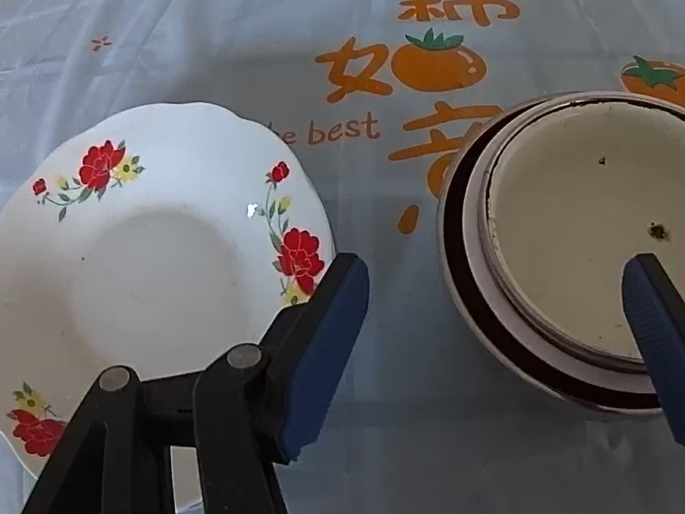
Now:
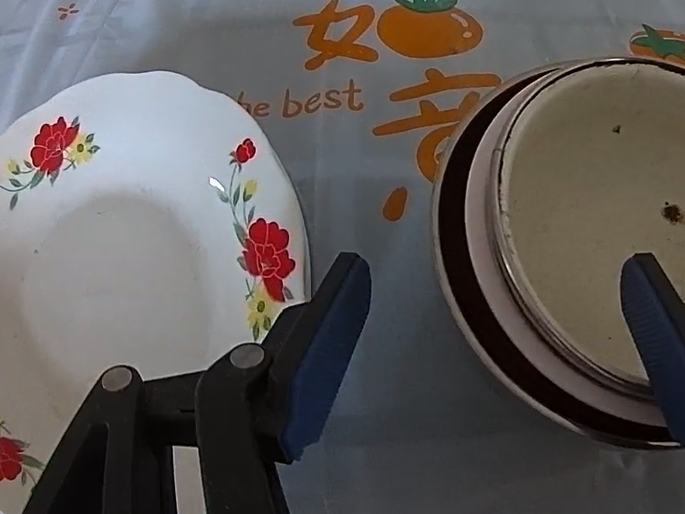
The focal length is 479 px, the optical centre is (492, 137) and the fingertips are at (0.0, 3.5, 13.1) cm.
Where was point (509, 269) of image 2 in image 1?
[500, 275]
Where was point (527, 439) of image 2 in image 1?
[524, 421]
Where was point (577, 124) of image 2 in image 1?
[560, 154]
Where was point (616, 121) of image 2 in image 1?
[599, 153]
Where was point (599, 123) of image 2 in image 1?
[581, 153]
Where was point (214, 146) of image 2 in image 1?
[250, 168]
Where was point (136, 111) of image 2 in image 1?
[179, 137]
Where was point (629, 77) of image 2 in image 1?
[602, 114]
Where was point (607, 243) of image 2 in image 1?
[598, 257]
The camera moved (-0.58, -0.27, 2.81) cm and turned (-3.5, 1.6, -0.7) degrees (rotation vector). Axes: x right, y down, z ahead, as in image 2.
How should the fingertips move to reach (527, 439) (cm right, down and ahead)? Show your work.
Match in image 1: (524, 421)
Lens distortion: too large to triangulate
Depth ≈ 13.7 cm
Right of the camera ≈ 1.2 cm
Down from the camera ≈ 10.1 cm
From the fingertips = (right, down, depth) - fingertips = (1.2, 10.1, 13.7) - (0.0, 3.5, 13.1) = (1.2, 6.6, 0.6) cm
Between the fingers? no
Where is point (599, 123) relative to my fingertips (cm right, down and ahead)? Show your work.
Match in image 1: (581, 153)
Lens distortion: small
Corrected for the turn = (581, 153) rotated by (3.5, -1.6, 0.7) degrees = (567, 125)
Disparity in x = 567 - 599 = -32 px
Pixels from centre = 567 - 492 = 75 px
Depth = (focal length * move right - pixels from centre * move ahead) / disparity = (479 * (-0.58) - 75 * 2.81) / (-32) = (-277.82 - 210.75) / (-32) = -488.57 / (-32) = 15.3 cm
Right of the camera = (x - centre x) * depth / focal length = (599 - 492) * 15.3 / 479 = 3.4 cm
Down from the camera = (y - centre y) * depth / focal length = (123 - 137) * 15.3 / 479 = -0.4 cm
From the fingertips = (right, down, depth) - fingertips = (3.4, -0.4, 15.3) - (0.0, 3.5, 13.1) = (3.4, -3.9, 2.2) cm
Between the fingers? no
